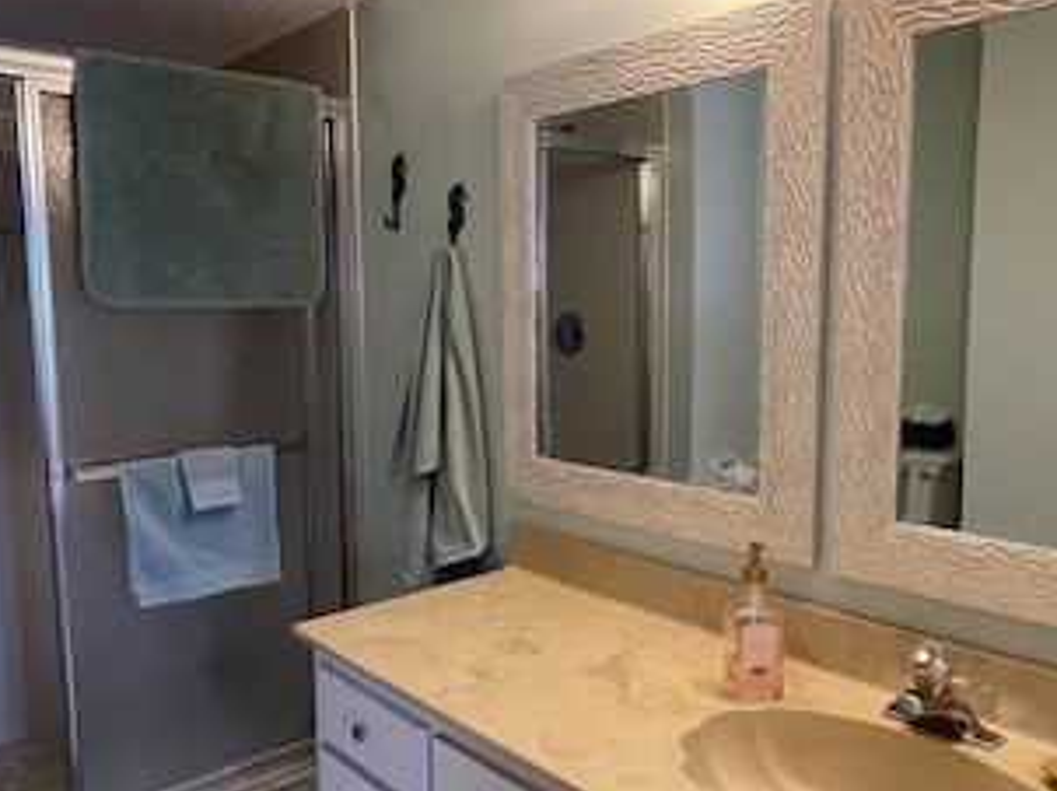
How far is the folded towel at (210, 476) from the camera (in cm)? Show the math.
Edges: (207, 448), (216, 511)
Real span ≈ 16.0 cm
Span in pixels = √((216 − 207)² + (511 − 448)²) = 64 px
Focal length ≈ 900 px
Distance = focal length × real span ÷ span in pixels = 900 × 16.0 ÷ 64 = 225.0 cm
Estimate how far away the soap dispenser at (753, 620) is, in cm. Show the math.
Edges: (754, 538), (753, 702)
Real span ≈ 23.6 cm
Span in pixels = √((754 − 753)² + (702 − 538)²) = 164 px
Distance = focal length × real span ÷ span in pixels = 900 × 23.6 ÷ 164 = 129.5 cm
